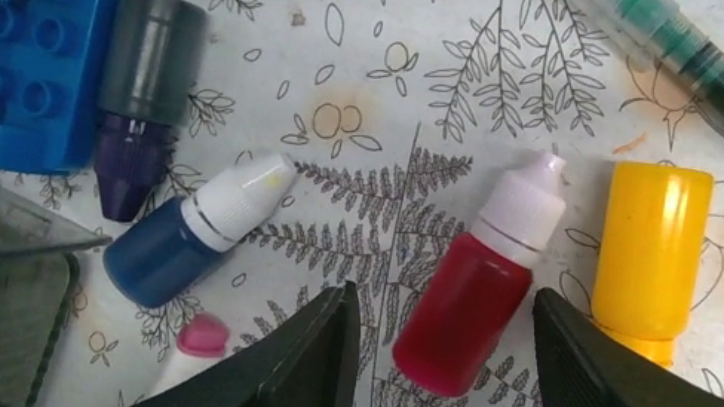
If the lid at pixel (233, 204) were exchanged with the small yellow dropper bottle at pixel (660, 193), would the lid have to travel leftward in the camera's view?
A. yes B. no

B

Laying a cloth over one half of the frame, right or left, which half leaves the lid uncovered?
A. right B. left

A

